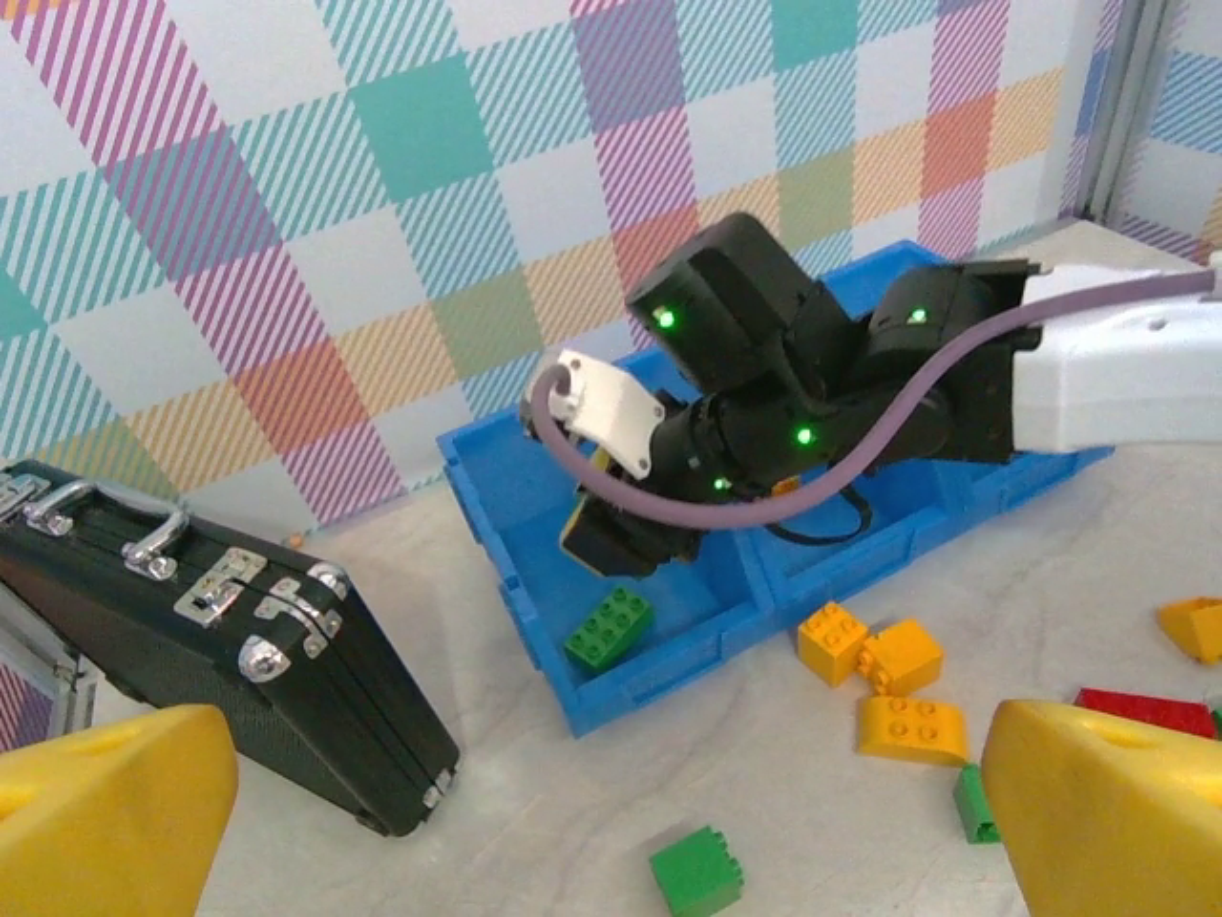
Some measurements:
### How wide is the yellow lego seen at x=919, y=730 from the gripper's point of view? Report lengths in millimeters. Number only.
36

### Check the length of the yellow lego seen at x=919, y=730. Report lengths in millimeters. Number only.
59

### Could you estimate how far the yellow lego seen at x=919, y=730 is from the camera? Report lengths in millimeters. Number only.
445

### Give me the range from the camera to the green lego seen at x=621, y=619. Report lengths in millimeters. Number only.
538

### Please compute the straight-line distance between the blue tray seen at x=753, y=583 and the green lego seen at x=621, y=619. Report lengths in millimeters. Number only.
106

